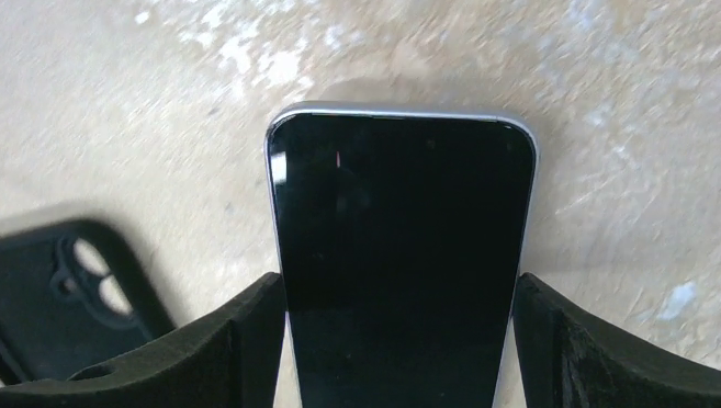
What's the distance from my viewpoint to pixel (302, 77), in inches? Roughly is fine. Write numbers in words. -> six inches
Say the depth of pixel (674, 329). I need it in inches. Roughly is fine. Write numbers in words. -> six inches
For this image, is pixel (589, 374) less than 2 inches away from the camera? (Y/N) -> N
How far into the scene is pixel (578, 407), counting from the camera, in inches? Roughly is fine. Write numbers in words. -> three inches
Which has the larger distance to the camera, pixel (425, 3) or pixel (126, 139)? -> pixel (126, 139)
